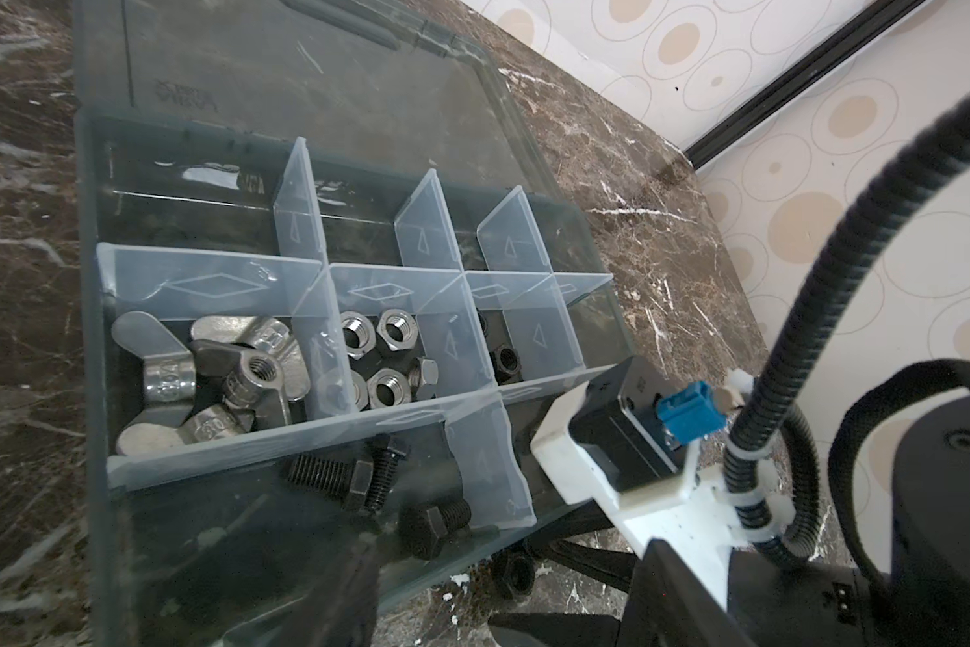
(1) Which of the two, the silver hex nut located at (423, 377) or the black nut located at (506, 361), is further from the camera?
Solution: the black nut
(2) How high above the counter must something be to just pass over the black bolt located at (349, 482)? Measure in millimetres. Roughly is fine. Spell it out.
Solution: twenty-one millimetres
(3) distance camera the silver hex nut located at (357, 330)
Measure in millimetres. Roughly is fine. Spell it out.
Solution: two hundred thirty-one millimetres
